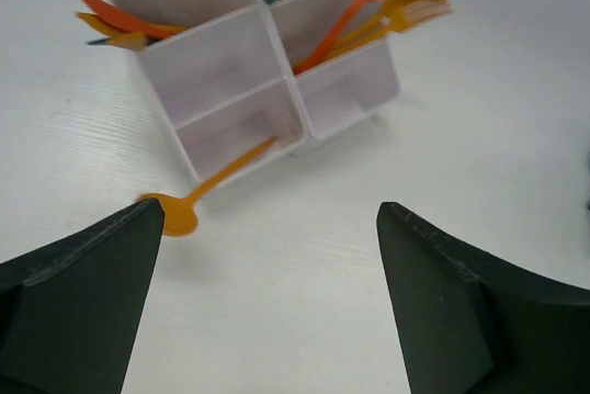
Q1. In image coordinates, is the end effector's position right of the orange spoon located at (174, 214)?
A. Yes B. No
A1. A

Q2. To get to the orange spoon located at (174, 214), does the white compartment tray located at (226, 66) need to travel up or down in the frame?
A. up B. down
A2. B

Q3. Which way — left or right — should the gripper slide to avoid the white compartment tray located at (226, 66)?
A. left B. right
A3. B

